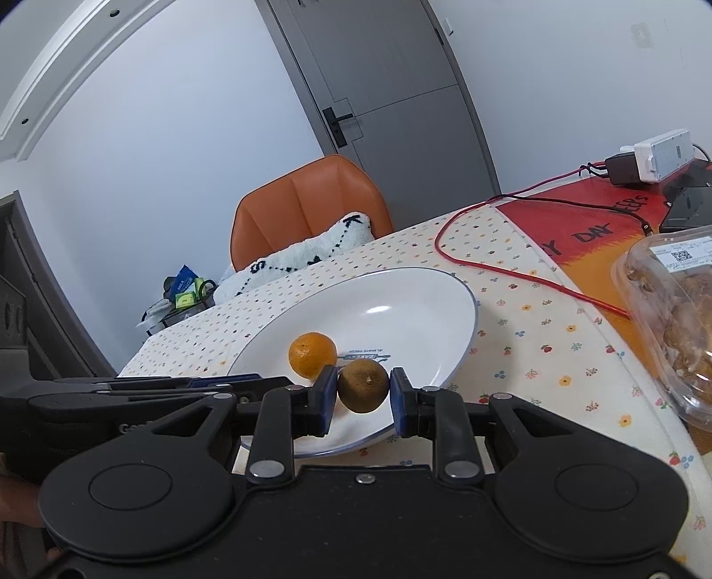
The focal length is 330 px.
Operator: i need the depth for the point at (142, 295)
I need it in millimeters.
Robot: 2104 mm
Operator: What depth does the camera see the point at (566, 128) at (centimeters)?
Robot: 84.0 cm
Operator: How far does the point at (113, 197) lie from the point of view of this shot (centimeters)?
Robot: 176.9 cm
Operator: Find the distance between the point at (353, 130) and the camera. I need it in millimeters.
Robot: 1659 mm
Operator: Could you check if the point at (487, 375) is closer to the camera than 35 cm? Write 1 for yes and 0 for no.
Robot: 1
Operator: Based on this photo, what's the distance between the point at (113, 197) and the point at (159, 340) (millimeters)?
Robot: 1982 mm
